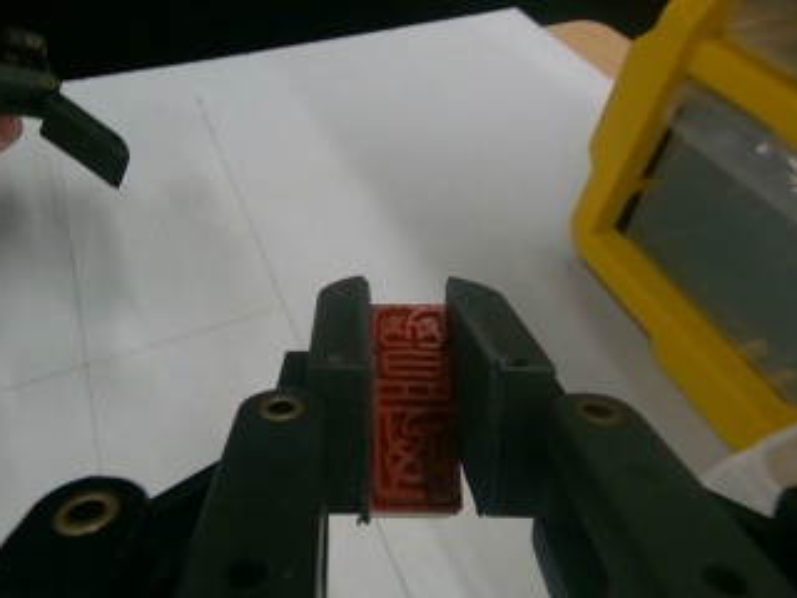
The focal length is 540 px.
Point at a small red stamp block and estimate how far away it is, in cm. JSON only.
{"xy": [414, 439], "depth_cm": 8.9}
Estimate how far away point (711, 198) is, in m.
0.216
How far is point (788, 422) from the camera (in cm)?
20.2
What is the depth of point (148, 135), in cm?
34.8
